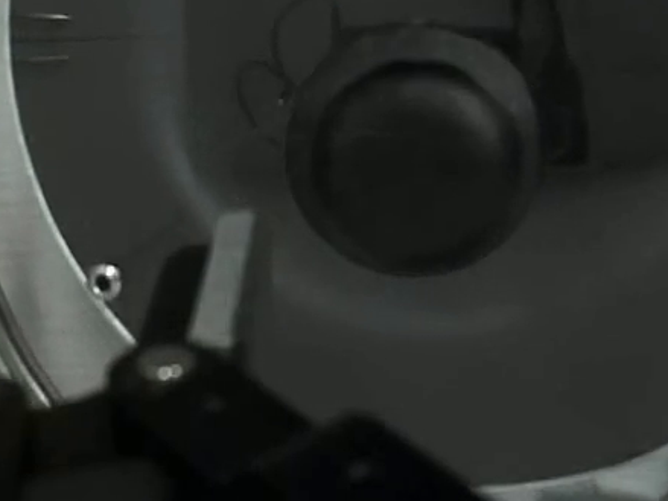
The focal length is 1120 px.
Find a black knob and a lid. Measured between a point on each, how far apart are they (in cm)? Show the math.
Black knob: pixel (411, 133), depth ≈ 23.9 cm
Lid: pixel (478, 125), depth ≈ 23.8 cm
Offset across the image ≈ 1.4 cm
Depth offset = 23.9 − 23.8 = 0.1 cm
Distance = √(offset across the image² + depth offset²) = √(1.4² + 0.1²) = 1.4 cm
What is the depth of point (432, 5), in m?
0.276
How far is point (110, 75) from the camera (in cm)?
29.2
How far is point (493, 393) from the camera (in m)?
0.294
